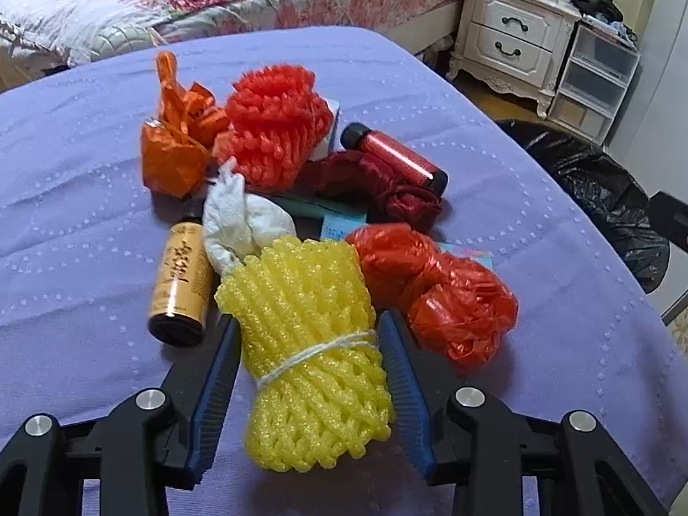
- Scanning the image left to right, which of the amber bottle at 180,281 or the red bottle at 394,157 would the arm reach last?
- The red bottle
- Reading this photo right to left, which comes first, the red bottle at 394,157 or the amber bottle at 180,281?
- The red bottle
